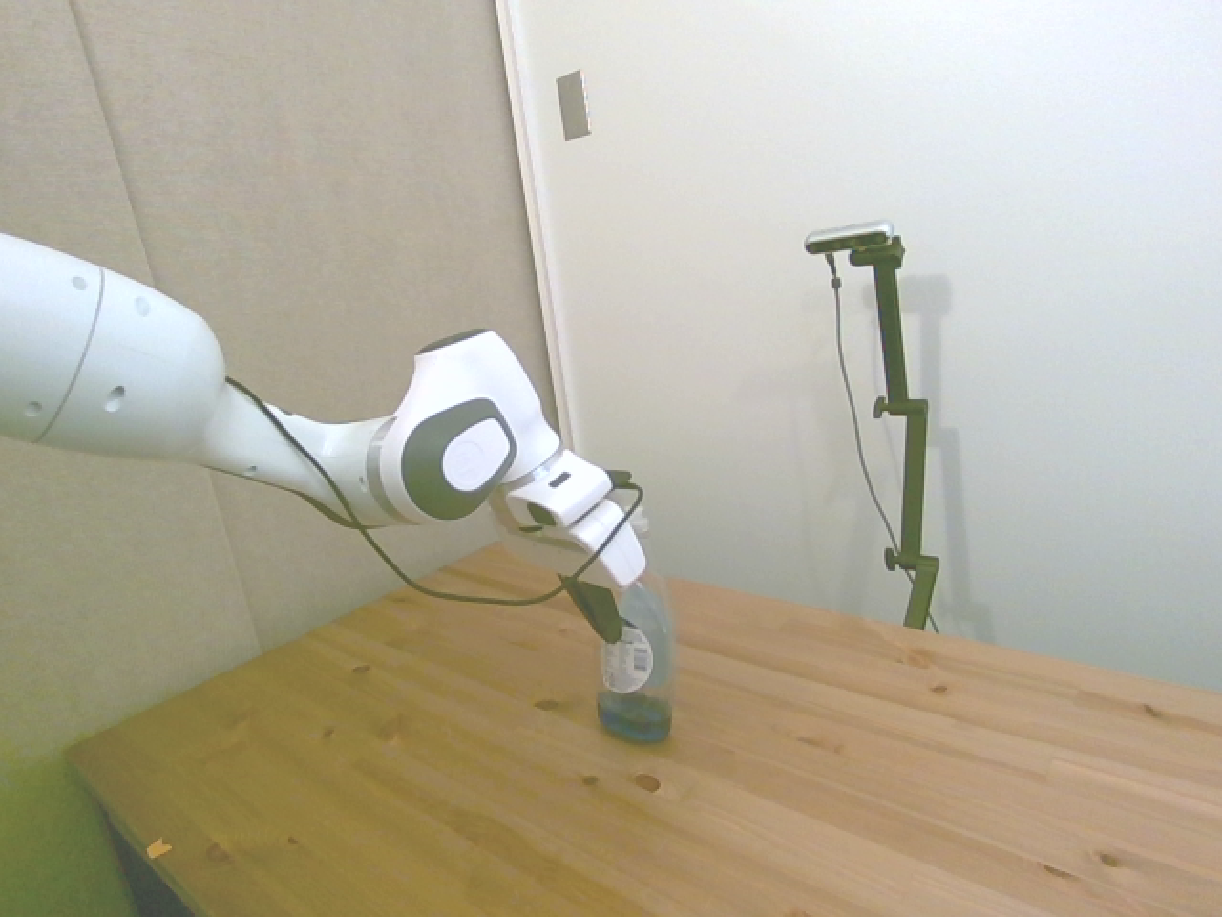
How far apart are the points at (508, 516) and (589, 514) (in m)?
0.081
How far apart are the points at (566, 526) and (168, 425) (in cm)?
30.5
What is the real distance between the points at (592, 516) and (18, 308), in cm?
41.2
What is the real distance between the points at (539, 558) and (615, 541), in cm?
13.3
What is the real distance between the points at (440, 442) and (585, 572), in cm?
19.9
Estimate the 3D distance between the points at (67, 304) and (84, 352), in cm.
2.6
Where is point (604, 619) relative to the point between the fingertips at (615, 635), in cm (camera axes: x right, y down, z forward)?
-1.2, -2.2, -3.0
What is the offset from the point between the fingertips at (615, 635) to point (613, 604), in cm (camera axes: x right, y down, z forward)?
-0.2, -3.7, -2.5
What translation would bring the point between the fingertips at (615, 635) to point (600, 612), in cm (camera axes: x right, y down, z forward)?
-1.5, -3.1, -3.6
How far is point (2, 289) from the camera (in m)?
0.379
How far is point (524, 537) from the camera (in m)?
0.755
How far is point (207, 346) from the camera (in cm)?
46.3
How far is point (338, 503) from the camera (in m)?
0.638
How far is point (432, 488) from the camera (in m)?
0.573
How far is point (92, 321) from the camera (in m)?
0.414
